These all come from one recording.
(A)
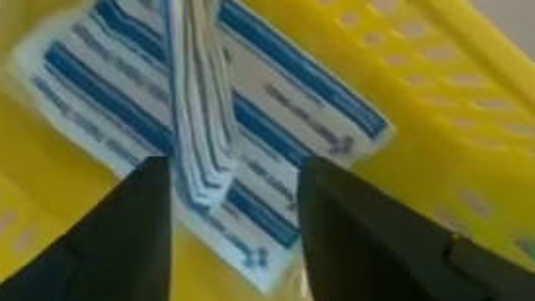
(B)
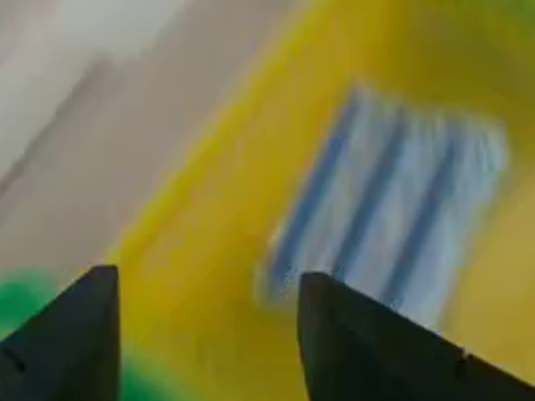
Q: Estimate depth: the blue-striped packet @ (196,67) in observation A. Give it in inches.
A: 5.8 inches
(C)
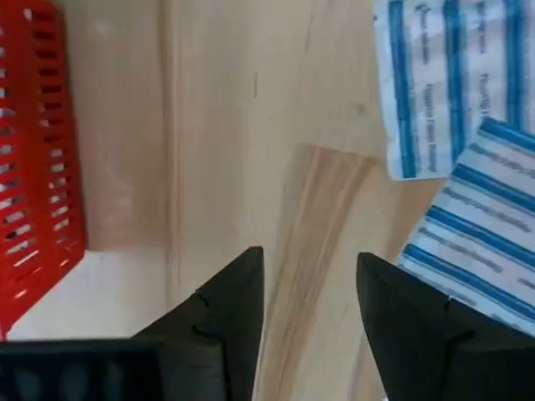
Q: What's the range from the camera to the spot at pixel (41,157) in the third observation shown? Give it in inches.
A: 6.2 inches
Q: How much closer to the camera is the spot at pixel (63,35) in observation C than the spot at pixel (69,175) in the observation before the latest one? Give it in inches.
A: 2.8 inches
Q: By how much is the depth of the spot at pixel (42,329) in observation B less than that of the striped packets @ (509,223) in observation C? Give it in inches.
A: 1.5 inches
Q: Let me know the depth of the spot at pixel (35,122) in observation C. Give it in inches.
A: 5.9 inches
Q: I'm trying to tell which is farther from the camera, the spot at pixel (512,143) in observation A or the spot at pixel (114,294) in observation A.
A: the spot at pixel (512,143) in observation A
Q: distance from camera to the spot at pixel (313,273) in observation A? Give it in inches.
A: 4.0 inches
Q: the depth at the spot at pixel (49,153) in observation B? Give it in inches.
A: 9.1 inches
